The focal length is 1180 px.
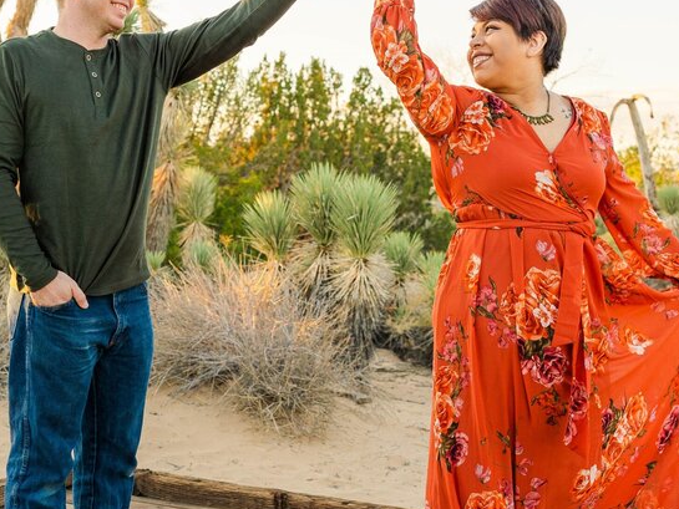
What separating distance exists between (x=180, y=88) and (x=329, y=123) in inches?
88.8

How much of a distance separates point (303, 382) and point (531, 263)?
575 cm

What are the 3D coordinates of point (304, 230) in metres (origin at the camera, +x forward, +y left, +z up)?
(10.27, 0.30, 0.21)

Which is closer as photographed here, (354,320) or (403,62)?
(403,62)

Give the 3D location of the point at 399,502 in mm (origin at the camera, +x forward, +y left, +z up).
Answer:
(7239, -367, -1523)

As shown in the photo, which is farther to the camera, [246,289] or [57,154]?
[246,289]

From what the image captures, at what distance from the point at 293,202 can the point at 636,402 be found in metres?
7.03

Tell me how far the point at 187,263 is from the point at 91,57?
7.12 meters

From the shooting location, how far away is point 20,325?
3.07 meters

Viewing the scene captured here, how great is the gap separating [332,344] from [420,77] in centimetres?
642

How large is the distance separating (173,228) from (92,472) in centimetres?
903

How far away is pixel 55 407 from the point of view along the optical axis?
9.89 feet

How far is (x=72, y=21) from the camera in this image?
304cm

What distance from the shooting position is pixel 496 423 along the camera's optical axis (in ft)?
9.78

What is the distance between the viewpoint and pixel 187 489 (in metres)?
4.61

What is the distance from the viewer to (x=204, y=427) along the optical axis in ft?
27.1

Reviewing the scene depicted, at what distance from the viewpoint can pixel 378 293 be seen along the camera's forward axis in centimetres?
977

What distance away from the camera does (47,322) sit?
297 cm

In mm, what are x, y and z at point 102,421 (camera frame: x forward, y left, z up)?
(3249, 654, -461)

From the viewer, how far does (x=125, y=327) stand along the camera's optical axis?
122 inches

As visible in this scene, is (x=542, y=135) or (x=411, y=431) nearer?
(x=542, y=135)
